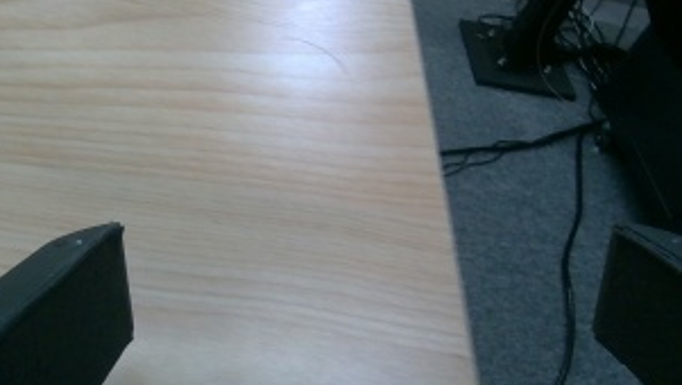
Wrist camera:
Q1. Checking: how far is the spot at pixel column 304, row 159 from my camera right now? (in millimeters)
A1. 153

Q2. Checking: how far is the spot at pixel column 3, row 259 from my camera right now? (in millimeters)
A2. 113

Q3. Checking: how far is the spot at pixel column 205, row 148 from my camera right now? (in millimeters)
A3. 148

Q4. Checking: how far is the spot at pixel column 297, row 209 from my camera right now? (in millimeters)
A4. 141

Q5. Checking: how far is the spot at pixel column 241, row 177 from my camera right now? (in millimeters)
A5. 144

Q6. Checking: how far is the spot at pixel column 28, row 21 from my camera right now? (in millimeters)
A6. 168

